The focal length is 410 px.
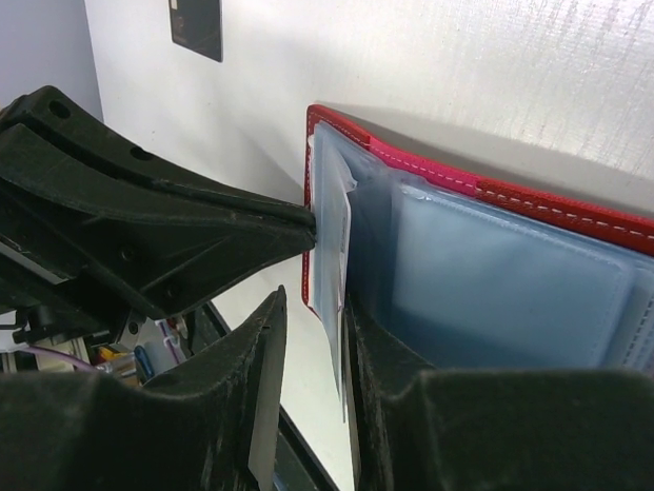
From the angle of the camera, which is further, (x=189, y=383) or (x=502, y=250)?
(x=502, y=250)

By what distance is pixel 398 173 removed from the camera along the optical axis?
124 millimetres

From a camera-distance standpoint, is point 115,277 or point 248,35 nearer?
point 115,277

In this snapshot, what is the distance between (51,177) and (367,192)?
0.366 ft

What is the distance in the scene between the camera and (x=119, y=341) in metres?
0.18

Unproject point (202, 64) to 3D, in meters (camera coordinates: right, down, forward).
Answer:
(-0.079, -0.115, 0.263)

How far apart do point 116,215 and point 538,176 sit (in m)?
0.14

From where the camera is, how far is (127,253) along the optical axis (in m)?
0.18

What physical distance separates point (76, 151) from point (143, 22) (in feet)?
0.78

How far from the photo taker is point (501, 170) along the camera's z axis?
0.12m

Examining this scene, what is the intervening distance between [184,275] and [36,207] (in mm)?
65

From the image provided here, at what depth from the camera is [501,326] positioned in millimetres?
101

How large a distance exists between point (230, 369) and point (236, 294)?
0.24 metres

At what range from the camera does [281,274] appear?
0.24m

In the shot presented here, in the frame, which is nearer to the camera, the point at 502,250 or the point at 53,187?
the point at 502,250

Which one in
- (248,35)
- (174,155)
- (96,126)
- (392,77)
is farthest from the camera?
(174,155)

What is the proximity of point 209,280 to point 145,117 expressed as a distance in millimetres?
275

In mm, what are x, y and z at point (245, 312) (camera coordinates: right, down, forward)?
(-60, 50, 308)

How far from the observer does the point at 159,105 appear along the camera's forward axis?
0.36 metres

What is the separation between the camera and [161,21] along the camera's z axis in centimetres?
30.3

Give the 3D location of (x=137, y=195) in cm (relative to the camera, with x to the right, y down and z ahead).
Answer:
(-7.5, -2.0, 16.2)

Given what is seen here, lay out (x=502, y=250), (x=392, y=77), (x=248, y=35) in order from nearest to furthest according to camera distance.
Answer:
(x=502, y=250)
(x=392, y=77)
(x=248, y=35)

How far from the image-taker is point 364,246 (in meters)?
0.13
